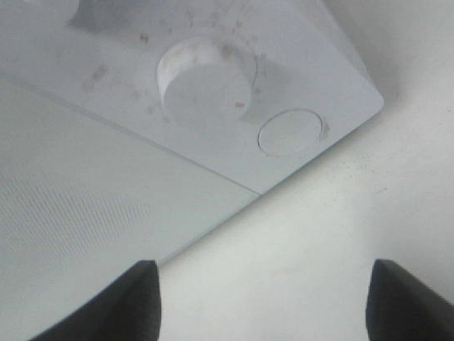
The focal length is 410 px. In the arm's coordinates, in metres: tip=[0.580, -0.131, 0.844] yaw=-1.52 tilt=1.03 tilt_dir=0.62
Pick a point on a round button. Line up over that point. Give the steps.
Round button: pixel (289, 133)
Spot straight below the gripper: (403, 322)
Error right in the image ≈ -0.029 m
Error up in the image ≈ 0.094 m
Image right, in the arm's axes = (cos(yaw), sin(yaw)) = (cos(-1.52), sin(-1.52)) = (0.051, -0.999)
Image up, in the arm's axes = (-sin(yaw), cos(yaw)) = (0.999, 0.051)
Move = error right * image right + error up * image up = -0.029 * (0.051, -0.999) + 0.094 * (0.999, 0.051) = (0.092, 0.034) m
New position = tip + move = (0.580, -0.131) + (0.092, 0.034) = (0.672, -0.097) m
Distance to move = sqrt(0.092^2 + 0.034^2) = 0.098 m
Already lined up (within 0.02 m)? 0.098 >= 0.02, so no
